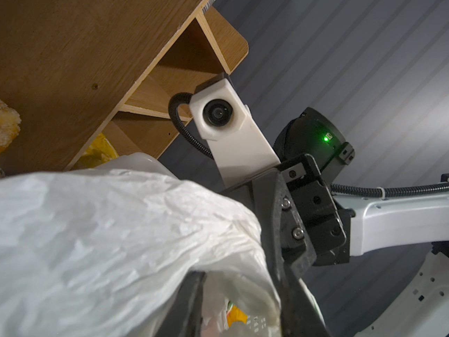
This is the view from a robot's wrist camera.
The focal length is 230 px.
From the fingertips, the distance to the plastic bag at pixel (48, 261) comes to 0.064 m.
